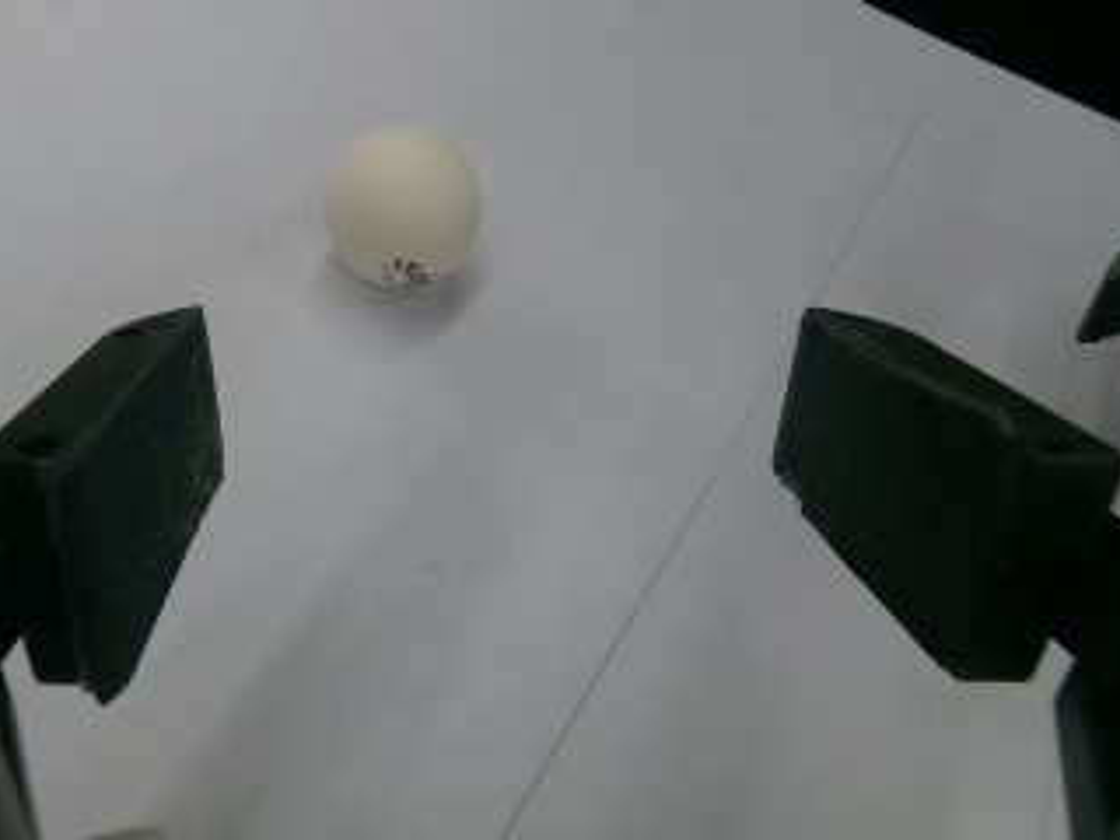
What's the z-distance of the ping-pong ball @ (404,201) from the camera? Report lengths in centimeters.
17.4 centimeters

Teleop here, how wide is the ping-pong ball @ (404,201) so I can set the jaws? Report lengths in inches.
1.4 inches

